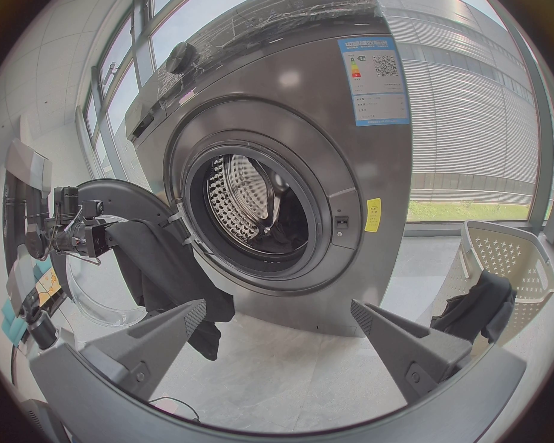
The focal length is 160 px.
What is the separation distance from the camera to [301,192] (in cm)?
22.8

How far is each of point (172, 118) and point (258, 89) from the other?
7.24 inches

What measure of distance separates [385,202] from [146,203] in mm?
473

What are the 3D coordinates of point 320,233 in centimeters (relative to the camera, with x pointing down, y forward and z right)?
(2.1, 25.3, 7.3)

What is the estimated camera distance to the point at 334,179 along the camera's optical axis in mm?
203

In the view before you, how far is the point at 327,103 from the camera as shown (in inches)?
5.90

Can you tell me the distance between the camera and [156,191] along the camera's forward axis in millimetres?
366

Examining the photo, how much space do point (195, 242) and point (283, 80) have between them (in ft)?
1.440

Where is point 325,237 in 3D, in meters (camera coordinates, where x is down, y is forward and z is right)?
(0.027, 0.256, 0.083)

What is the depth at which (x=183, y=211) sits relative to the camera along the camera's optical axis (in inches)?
14.54

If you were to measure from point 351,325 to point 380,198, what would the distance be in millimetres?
389

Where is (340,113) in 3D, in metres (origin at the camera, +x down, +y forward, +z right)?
(-0.126, 0.151, 0.074)

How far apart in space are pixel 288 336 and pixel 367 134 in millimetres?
625

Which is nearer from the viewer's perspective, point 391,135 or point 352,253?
point 391,135

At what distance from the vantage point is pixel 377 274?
24.7 centimetres

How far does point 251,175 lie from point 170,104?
38.2 centimetres

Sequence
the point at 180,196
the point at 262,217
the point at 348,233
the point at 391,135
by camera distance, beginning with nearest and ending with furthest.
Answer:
the point at 391,135
the point at 348,233
the point at 180,196
the point at 262,217

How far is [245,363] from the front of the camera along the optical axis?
0.419m

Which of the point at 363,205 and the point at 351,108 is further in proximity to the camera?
the point at 363,205

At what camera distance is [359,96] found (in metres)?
0.132

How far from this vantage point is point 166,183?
0.335m

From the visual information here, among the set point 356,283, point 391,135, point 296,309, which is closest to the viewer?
point 391,135

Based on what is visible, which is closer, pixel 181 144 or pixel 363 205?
pixel 363 205
